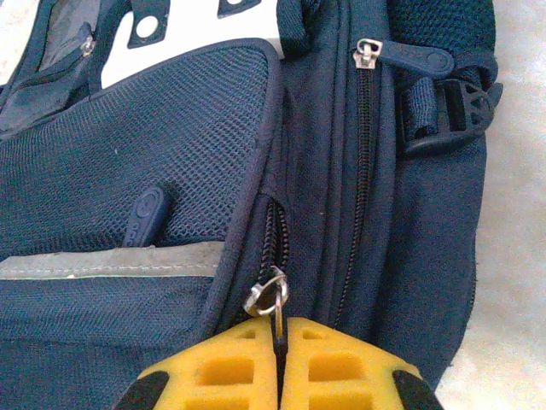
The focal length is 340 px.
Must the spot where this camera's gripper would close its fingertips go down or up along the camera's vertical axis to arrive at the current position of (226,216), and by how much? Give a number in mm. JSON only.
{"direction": "up", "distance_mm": 33}

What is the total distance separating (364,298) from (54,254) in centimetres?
10.6

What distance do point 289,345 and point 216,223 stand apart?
1.48 inches

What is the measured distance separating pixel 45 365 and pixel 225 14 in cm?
16.7

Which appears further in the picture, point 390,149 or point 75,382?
point 390,149

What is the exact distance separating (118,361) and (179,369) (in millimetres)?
46

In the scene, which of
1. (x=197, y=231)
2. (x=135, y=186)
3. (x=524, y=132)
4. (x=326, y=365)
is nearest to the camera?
(x=326, y=365)

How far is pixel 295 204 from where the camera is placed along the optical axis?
0.111m

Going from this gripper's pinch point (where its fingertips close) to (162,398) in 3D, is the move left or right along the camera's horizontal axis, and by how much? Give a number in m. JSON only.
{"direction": "left", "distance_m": 0.019}

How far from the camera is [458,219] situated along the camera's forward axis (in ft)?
0.438

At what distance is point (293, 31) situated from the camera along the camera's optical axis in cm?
14.3

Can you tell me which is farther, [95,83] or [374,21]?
[95,83]

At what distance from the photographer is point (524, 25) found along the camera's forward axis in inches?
7.18

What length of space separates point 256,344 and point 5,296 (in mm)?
83

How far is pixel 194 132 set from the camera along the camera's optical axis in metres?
0.116

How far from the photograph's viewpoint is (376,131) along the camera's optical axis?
0.133 m

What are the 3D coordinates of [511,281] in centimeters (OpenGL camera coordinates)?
(11.1, -3.4, -15.5)

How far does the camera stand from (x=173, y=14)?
183 millimetres

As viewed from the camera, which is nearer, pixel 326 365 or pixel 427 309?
pixel 326 365

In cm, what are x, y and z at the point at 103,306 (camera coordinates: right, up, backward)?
(-4.5, -2.6, -8.9)

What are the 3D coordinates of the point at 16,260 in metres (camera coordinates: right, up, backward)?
(-0.084, -0.017, -0.108)

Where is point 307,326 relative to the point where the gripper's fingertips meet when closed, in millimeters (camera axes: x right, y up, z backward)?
(8, 6, 10)

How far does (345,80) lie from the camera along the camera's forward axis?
0.435 ft

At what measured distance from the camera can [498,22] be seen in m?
0.188

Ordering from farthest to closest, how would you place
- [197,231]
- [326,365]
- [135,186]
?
[135,186] > [197,231] > [326,365]

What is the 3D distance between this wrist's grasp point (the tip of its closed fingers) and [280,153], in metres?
0.053

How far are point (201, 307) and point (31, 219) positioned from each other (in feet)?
0.306
